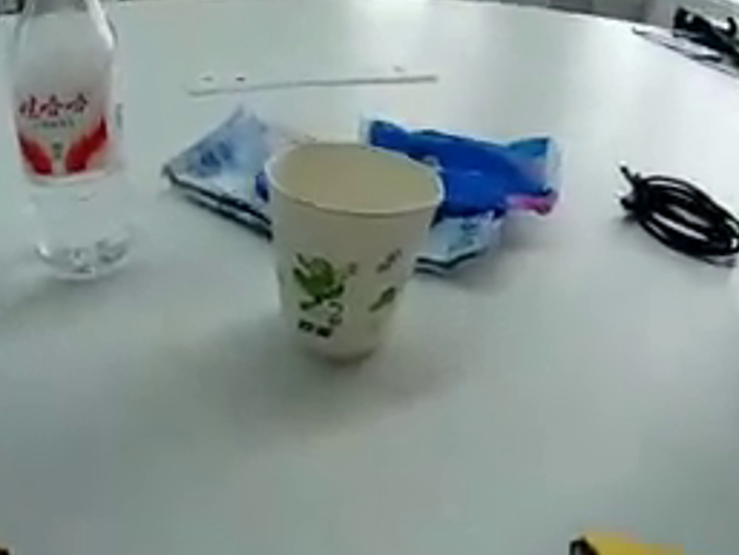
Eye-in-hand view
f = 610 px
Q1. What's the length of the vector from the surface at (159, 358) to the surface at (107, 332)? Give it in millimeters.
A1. Estimated: 32 mm.

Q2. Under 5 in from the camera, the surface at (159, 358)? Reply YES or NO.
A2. NO

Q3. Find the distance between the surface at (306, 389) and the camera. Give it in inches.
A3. Looks like 10.1 in.

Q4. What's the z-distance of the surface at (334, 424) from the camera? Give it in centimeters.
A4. I'd estimate 24.4 cm.

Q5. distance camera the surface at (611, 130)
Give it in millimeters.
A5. It's 627 mm away.

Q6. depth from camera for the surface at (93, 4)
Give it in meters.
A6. The depth is 0.236 m.

